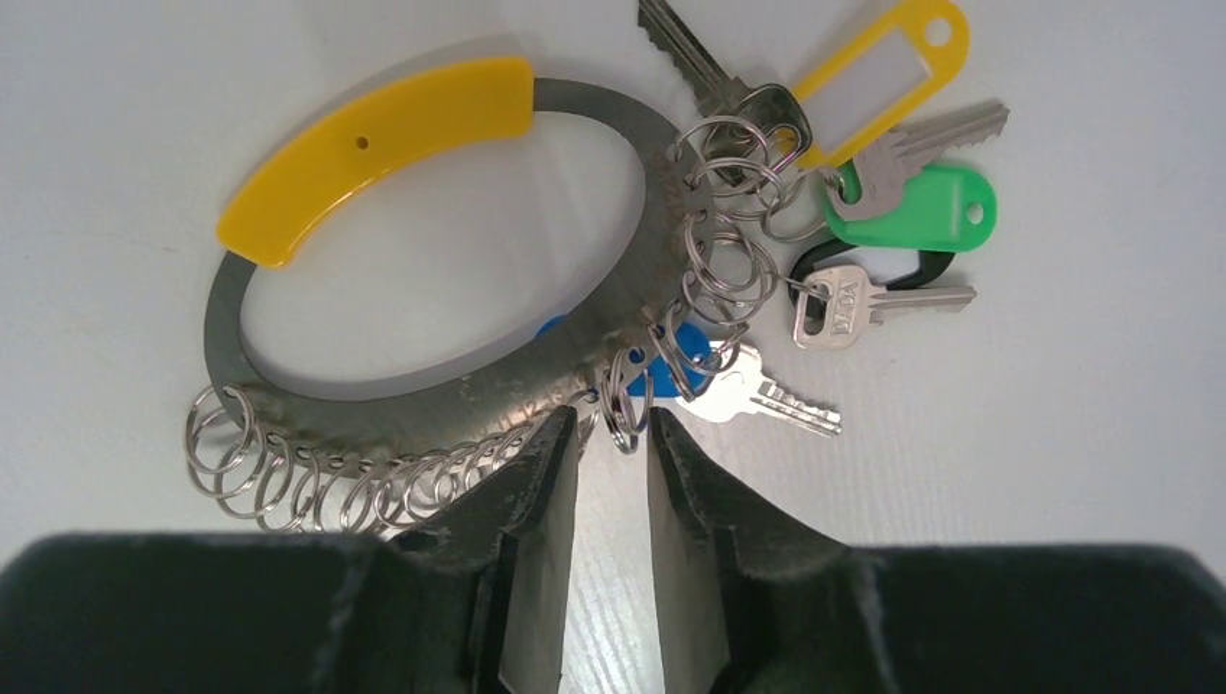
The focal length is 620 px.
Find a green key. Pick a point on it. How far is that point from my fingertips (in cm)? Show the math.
Where the fingertips would meet: at (610, 419), depth ≈ 14.9 cm
Green key: at (943, 220), depth ≈ 16.0 cm
Forward = object depth - fingertip depth = 16.0 - 14.9 = 1.1 cm
Right of the fingertips ≈ 8.6 cm
Down from the fingertips ≈ -5.0 cm
Straight-line distance = sqrt(forward^2 + right^2 + down^2) = sqrt(1.1^2 + 8.6^2 + (-5.0)^2) = 10.0 cm
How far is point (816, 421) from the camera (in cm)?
18.7
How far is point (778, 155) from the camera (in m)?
0.15
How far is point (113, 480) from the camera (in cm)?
16.3
